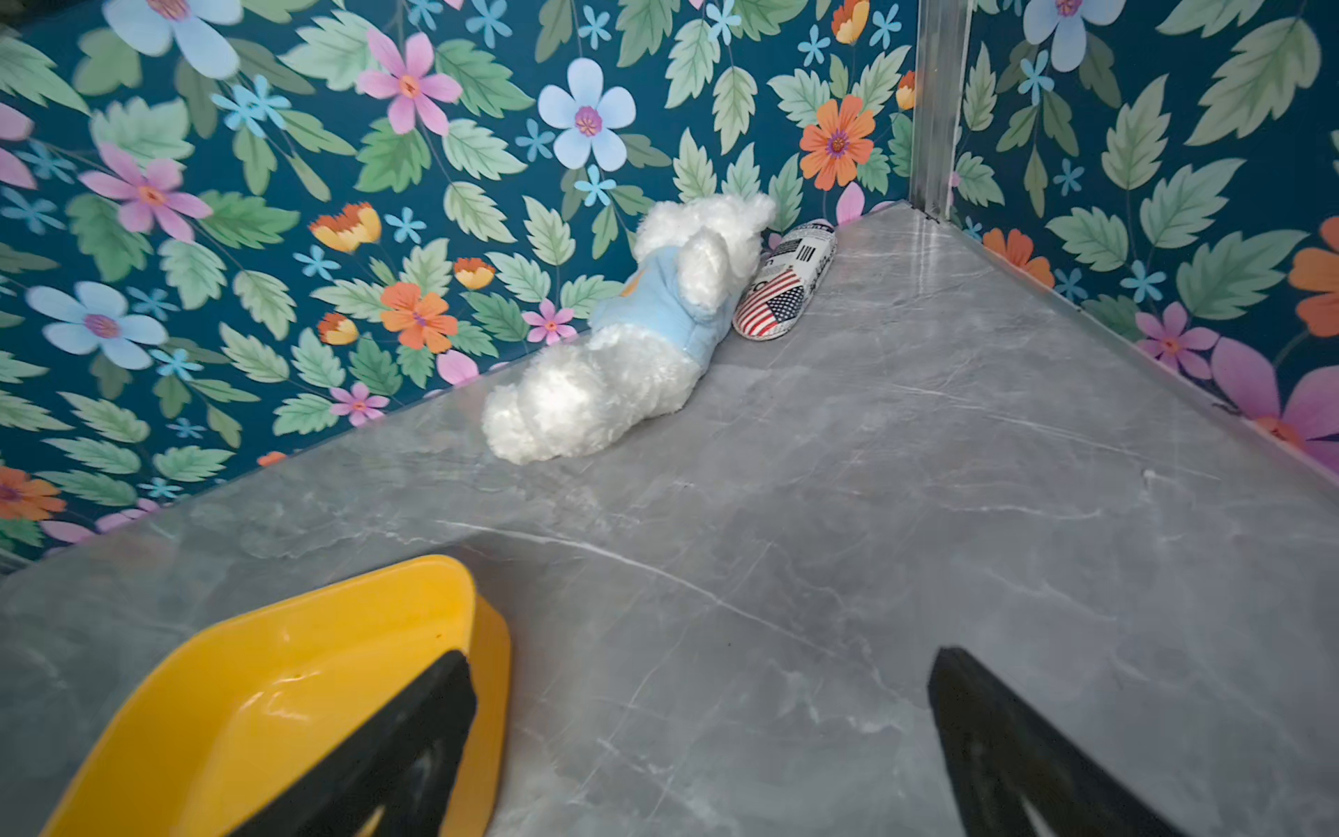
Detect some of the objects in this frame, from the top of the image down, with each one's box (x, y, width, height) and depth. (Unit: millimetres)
- white plush toy: [483, 195, 292, 269], 346 mm
- yellow plastic bin: [43, 555, 467, 282], 332 mm

